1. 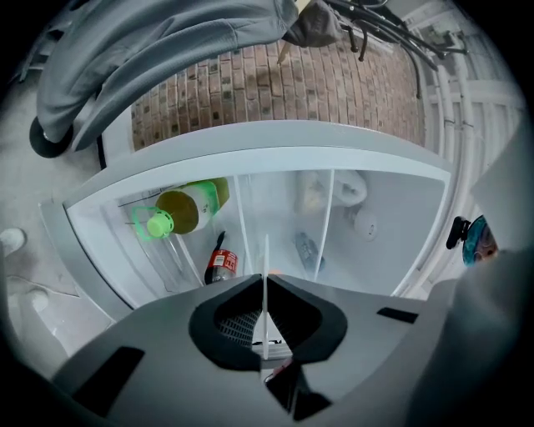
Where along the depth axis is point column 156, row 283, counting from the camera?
308 mm
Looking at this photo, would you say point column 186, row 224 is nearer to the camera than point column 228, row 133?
no
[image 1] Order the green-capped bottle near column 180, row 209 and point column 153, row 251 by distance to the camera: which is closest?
the green-capped bottle near column 180, row 209
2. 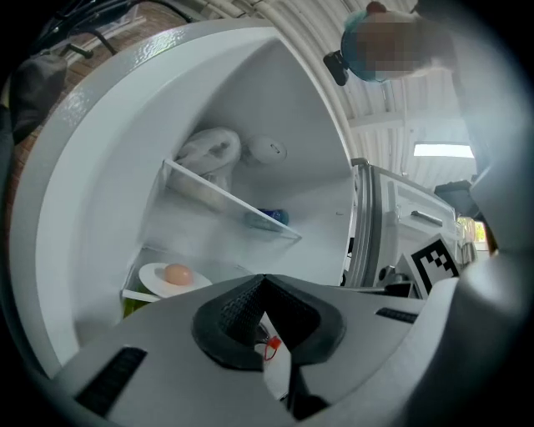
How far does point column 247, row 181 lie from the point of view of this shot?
569 mm
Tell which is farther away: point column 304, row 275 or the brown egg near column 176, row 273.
point column 304, row 275
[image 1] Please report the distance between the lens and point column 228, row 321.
63 mm
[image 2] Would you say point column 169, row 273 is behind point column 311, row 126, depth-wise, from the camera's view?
no
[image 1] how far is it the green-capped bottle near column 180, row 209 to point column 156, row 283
343 mm
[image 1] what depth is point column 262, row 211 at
573 mm
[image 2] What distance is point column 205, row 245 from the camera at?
461 mm
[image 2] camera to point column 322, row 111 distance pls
208 mm
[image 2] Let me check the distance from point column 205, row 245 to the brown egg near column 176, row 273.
276 mm
